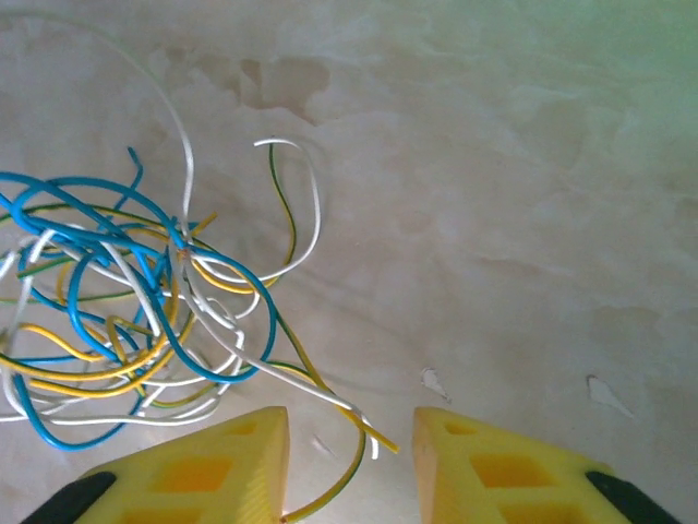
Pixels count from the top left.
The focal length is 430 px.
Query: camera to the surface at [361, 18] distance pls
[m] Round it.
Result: About 0.17 m from the camera.
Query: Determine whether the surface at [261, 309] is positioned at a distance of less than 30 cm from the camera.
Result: Yep.
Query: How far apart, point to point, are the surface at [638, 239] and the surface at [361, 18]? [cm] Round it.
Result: Just about 13 cm.
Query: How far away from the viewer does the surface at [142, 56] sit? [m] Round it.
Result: I'd estimate 0.19 m.
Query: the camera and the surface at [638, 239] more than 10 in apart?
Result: Nope.
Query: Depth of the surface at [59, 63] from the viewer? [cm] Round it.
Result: Its depth is about 19 cm.
